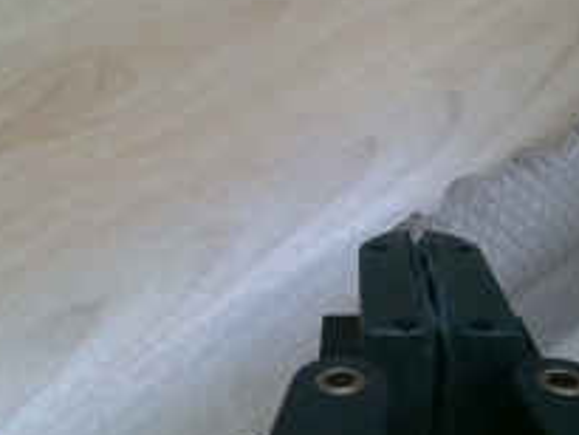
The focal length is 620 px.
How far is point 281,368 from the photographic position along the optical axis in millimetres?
139

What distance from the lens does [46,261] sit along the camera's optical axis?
0.150m

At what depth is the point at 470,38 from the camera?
19.6 cm

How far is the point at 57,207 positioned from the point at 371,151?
0.270ft

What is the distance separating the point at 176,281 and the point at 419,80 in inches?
3.72

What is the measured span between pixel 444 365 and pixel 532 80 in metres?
0.140

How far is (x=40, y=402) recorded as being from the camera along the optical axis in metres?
0.134

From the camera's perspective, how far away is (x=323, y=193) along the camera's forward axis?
0.163 m

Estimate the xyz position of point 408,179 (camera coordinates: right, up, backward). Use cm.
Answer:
(3.3, 1.0, -16.7)

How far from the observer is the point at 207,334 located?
143 millimetres

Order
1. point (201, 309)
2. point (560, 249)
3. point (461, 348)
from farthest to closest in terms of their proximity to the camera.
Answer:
point (201, 309) → point (560, 249) → point (461, 348)

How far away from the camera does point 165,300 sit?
0.146 metres

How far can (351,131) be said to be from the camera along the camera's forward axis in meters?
0.174

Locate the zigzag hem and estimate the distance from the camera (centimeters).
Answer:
(546, 187), 11.4 centimeters

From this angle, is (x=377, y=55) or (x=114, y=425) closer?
(x=114, y=425)

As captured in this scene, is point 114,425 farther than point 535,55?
No

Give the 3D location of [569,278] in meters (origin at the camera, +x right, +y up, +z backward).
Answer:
(0.071, -0.015, -0.149)

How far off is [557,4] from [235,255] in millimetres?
145
